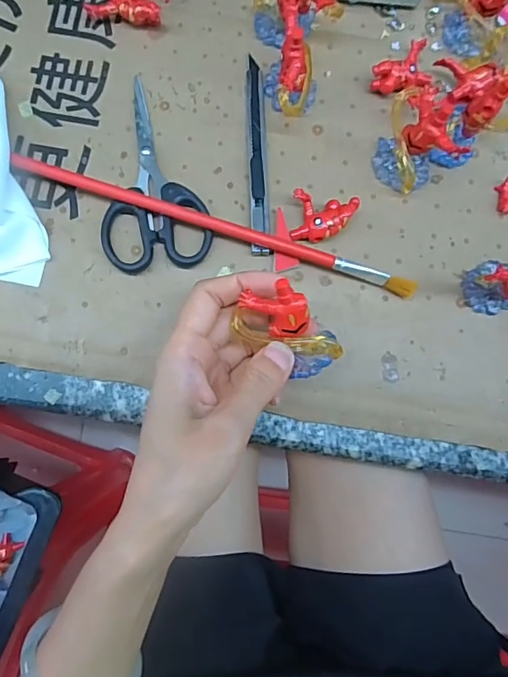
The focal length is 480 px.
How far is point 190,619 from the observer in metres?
0.422

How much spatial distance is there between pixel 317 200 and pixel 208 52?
12.5 cm

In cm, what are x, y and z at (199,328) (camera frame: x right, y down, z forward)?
(-2.8, -0.5, 23.5)

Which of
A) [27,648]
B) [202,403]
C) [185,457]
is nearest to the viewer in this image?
[185,457]

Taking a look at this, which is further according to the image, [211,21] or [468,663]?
[468,663]

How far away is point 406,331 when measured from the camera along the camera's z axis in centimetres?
30.0

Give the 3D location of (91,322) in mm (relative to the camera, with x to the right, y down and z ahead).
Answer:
(-99, -10, 279)

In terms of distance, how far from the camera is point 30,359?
10.77 inches

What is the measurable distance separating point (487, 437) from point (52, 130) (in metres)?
0.327

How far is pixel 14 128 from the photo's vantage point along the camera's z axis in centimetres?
29.3

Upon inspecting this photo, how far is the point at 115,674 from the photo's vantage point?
244 millimetres

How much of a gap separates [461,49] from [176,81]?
0.622 ft

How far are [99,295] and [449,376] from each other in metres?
0.214

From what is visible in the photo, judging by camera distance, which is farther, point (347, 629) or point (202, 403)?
point (347, 629)

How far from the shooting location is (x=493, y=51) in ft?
1.069

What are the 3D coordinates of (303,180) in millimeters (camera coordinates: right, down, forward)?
(29, -100, 311)

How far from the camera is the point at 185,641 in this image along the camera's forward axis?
0.412m

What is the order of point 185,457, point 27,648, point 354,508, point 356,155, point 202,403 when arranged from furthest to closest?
1. point 354,508
2. point 356,155
3. point 27,648
4. point 202,403
5. point 185,457

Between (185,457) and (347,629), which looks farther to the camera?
(347,629)

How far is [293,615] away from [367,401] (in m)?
0.245

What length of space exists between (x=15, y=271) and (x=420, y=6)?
321 millimetres

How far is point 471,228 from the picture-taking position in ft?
1.043

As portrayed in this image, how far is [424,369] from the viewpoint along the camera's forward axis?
298 mm
